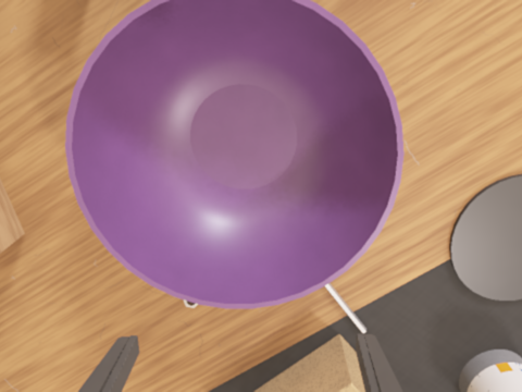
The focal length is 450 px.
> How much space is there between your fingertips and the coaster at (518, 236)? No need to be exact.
252 millimeters
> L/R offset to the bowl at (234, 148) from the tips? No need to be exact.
left by 20 millimeters
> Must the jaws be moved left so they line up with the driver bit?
no
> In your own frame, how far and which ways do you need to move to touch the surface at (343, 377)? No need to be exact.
right by 50 millimeters, down by 130 millimeters, forward by 135 millimeters
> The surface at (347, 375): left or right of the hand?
right
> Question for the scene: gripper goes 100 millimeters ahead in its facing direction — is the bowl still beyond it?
yes
